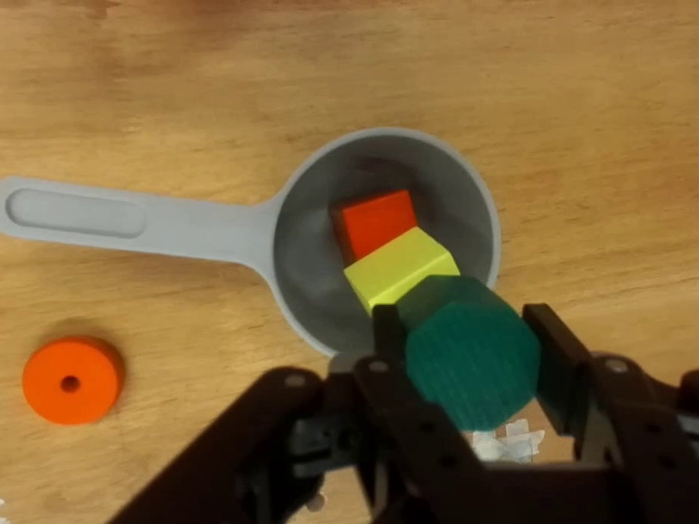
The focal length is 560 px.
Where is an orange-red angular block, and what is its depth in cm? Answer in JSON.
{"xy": [381, 221], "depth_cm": 21.8}
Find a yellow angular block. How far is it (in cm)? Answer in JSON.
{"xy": [402, 266], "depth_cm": 19.9}
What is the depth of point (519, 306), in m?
0.28
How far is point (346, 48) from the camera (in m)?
0.24
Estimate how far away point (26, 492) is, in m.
0.24
